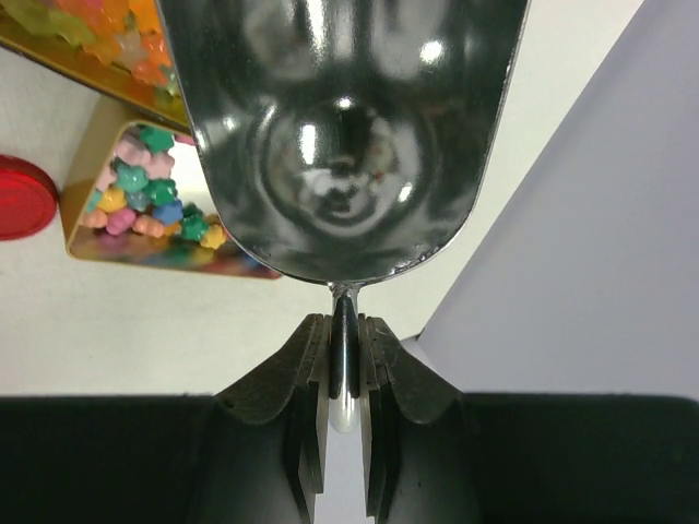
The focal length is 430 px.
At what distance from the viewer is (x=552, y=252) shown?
613mm

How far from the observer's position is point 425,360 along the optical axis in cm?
90.8

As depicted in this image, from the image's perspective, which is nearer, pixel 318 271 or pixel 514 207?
pixel 318 271

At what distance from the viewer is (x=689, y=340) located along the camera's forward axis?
477 millimetres

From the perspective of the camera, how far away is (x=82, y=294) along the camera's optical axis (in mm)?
379

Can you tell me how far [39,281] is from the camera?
348mm

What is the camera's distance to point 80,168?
0.277 m

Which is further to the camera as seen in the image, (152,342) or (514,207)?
(514,207)

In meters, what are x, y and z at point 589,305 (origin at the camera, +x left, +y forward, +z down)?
(-0.327, 0.576, 0.060)

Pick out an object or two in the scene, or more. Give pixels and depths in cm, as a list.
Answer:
- metal scoop [344, 142]: 10.3 cm

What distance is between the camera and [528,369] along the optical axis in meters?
0.684

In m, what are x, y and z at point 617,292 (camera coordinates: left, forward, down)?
(-0.343, 0.540, 0.040)

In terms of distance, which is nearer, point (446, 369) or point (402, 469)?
point (402, 469)

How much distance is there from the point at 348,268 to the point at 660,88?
1.719 ft

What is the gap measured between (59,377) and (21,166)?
26.8cm

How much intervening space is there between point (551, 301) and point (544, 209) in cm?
13.6

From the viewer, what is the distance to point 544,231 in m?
0.618

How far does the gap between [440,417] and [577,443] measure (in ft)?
0.042
